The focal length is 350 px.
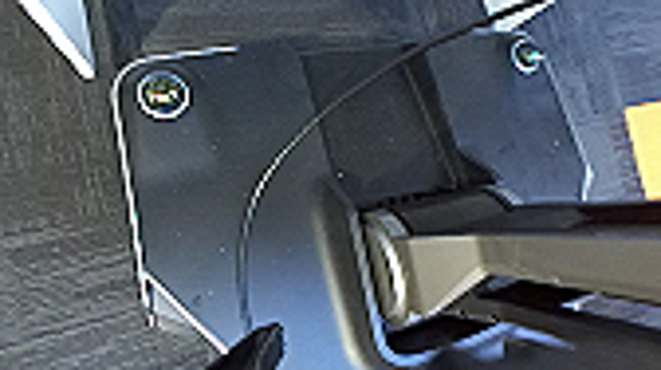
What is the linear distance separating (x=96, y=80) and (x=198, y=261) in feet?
1.511

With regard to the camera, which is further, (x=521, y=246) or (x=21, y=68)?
(x=21, y=68)

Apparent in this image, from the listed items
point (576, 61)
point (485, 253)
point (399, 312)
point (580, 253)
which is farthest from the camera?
point (576, 61)

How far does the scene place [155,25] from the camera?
66.5 cm

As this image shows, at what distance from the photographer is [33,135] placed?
59.0cm

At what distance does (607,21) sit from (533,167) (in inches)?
34.37

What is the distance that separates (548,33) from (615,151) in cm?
39.4

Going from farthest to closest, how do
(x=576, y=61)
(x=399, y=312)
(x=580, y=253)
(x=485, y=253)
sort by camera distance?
(x=576, y=61) > (x=399, y=312) > (x=485, y=253) > (x=580, y=253)

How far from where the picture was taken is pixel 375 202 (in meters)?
0.472

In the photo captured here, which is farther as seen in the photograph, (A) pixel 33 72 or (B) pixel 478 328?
(A) pixel 33 72

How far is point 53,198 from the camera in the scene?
592mm

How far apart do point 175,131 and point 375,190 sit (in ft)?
0.852

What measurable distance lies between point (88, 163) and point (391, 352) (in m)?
0.583

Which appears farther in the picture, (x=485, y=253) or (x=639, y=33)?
(x=639, y=33)

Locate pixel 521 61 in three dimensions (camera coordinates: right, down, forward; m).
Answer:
(0.313, -0.215, 0.562)

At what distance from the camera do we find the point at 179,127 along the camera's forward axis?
402 millimetres

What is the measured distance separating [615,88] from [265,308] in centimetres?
120.8

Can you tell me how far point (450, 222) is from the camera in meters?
0.369

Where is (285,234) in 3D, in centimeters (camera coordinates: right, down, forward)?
(-4.7, 4.5, 40.9)

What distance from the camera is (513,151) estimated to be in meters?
0.530

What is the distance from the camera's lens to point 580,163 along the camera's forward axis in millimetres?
563

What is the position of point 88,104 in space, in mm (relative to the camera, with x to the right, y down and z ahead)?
(-419, -160, 618)

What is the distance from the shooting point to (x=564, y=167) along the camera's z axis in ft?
1.812
